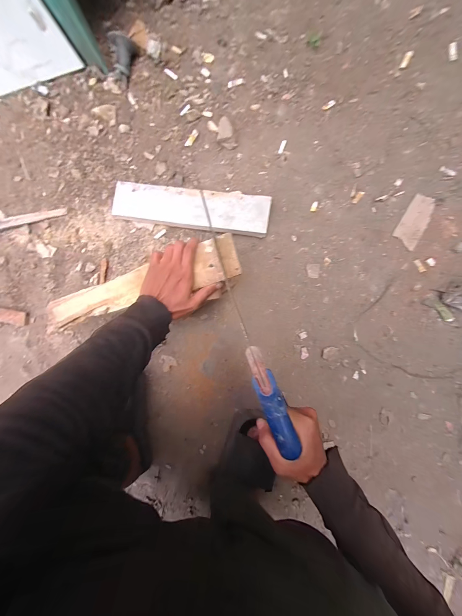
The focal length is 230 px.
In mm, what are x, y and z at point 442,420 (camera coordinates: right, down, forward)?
(439, 233, 481)

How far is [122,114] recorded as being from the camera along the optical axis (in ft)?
1.745

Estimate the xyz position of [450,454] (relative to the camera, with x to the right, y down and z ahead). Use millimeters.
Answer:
(454, 302, 479)

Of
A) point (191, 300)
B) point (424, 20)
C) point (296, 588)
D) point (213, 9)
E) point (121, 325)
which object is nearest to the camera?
point (296, 588)

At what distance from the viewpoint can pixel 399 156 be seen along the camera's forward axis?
0.474 meters

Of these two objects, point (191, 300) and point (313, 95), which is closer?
point (191, 300)

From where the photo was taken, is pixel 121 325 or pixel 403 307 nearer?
pixel 121 325

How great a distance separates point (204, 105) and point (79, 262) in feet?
1.523

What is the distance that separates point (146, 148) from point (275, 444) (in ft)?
2.113

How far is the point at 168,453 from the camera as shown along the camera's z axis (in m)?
0.570

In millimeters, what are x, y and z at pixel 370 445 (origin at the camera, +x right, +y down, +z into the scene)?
(303, 301, 506)

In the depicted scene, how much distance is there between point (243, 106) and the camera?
0.506m

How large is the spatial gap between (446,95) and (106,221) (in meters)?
0.757

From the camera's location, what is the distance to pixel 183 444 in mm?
569

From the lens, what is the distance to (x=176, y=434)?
22.26 inches

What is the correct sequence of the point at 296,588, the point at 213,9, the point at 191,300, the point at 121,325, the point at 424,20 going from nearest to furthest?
the point at 296,588 → the point at 121,325 → the point at 191,300 → the point at 424,20 → the point at 213,9

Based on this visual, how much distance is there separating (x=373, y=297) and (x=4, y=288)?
0.902m

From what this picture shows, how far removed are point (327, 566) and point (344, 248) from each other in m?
0.494

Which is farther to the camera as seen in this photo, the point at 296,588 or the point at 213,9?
the point at 213,9

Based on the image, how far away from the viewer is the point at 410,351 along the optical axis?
49.2cm

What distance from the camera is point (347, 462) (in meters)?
0.515

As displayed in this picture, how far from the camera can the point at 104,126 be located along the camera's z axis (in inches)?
21.00

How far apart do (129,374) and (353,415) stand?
0.472m
